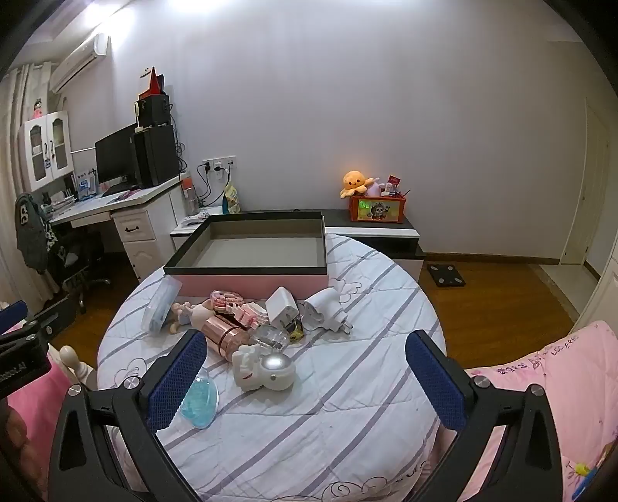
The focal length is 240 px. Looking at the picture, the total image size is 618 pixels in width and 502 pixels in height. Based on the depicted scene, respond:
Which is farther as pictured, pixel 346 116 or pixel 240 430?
pixel 346 116

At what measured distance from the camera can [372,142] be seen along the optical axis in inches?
51.42

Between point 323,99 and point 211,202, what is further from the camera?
point 211,202

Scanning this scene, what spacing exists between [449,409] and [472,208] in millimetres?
1938

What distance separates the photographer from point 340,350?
28.9 centimetres

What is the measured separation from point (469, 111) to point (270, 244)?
1663 mm

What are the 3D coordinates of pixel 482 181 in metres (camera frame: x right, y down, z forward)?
(1.337, -0.629, 1.337)

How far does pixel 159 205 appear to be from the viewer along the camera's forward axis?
1.160 metres

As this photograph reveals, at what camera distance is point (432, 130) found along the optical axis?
120.9 cm

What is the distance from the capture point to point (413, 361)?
9.5 cm

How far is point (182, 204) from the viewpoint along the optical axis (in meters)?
1.402

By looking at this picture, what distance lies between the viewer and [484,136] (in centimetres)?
115.2

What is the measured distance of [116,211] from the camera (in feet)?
3.397

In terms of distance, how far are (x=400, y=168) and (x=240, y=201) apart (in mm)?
1099

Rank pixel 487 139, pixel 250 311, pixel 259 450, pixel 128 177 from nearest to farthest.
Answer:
pixel 259 450
pixel 250 311
pixel 487 139
pixel 128 177

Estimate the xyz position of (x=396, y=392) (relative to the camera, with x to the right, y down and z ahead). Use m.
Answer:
(0.105, 0.144, 0.228)

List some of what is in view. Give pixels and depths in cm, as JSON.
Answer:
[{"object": "rose-gold cylinder", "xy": [228, 335], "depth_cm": 26.8}, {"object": "tray", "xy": [247, 276], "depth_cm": 35.9}]

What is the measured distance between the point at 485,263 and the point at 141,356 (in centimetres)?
231.6
